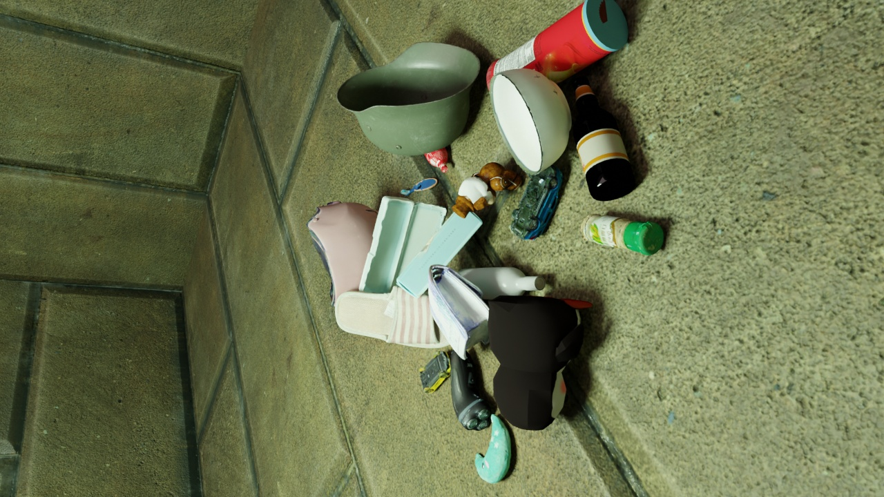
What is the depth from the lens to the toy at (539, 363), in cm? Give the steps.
Edge pixels: (536, 296), (536, 430)
Physical span parallel to the image plane ≈ 18.5 cm
Span in pixels = 430 - 296 = 134 px
Focal length ≈ 630 px
Distance from the camera = focal length * physical span / span in pixels = 630 * 18.5 / 134 = 87.0 cm
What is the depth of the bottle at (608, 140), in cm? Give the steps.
Edge pixels: (579, 78), (619, 198)
Physical span parallel to the image plane ≈ 17.1 cm
Span in pixels = sqrt((619 - 579)^2 + (198 - 78)^2) = 126 px
Distance from the camera = focal length * physical span / span in pixels = 630 * 17.1 / 126 = 85.5 cm
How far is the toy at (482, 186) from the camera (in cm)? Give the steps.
Edge pixels: (452, 211), (514, 171)
Physical span parallel to the image plane ≈ 12.0 cm
Span in pixels = sqrt((514 - 452)^2 + (211 - 171)^2) = 74 px
Distance from the camera = focal length * physical span / span in pixels = 630 * 12.0 / 74 = 102.2 cm
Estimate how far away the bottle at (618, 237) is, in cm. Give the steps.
Edge pixels: (581, 226), (664, 240)
Physical span parallel to the image plane ≈ 10.8 cm
Span in pixels = sqrt((664 - 581)^2 + (240 - 226)^2) = 84 px
Distance from the camera = focal length * physical span / span in pixels = 630 * 10.8 / 84 = 81.0 cm
